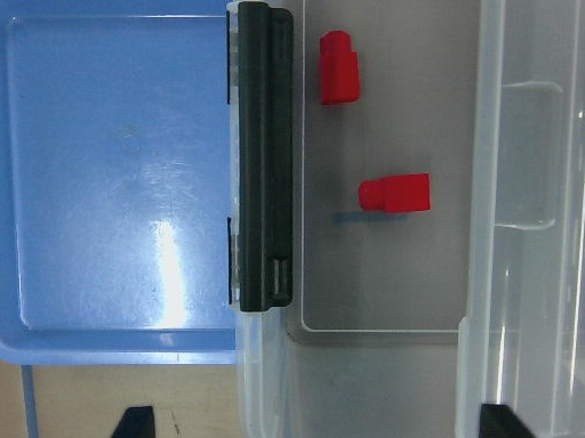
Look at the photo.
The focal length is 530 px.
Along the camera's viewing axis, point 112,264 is 0.485 metres out.
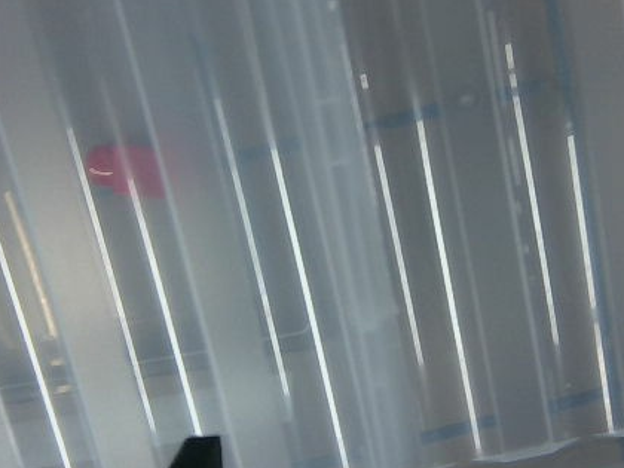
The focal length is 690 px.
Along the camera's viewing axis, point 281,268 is 0.316 metres out.
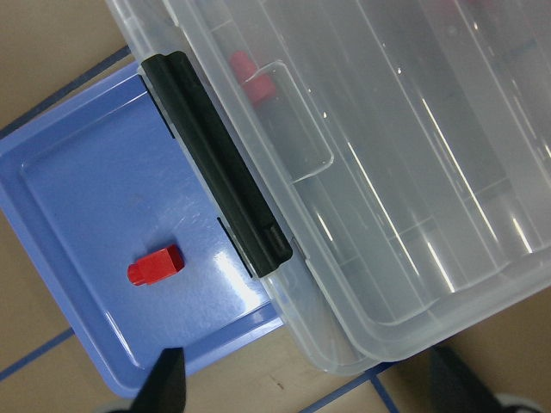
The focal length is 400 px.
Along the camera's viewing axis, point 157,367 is 0.127 metres out.
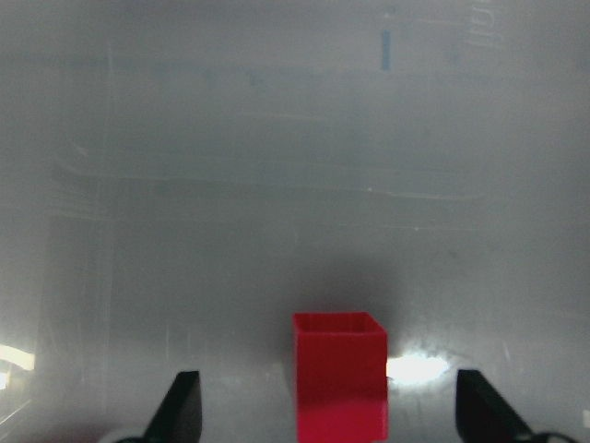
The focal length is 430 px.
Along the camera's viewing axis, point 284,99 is 0.184 metres out.
